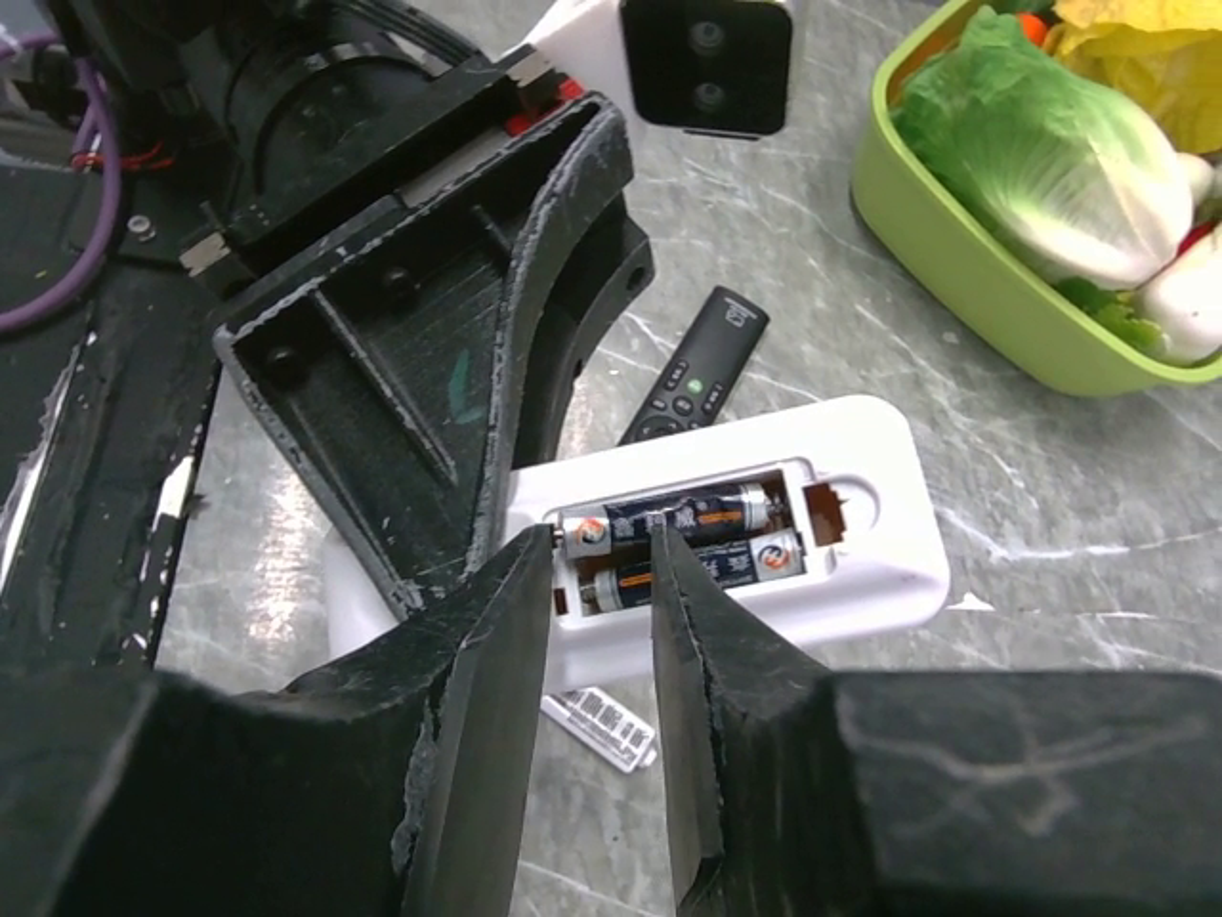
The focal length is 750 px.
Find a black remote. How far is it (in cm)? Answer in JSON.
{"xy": [697, 381], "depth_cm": 42.4}
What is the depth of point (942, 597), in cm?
14.7
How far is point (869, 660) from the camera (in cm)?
40.2
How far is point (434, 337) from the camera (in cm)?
16.4
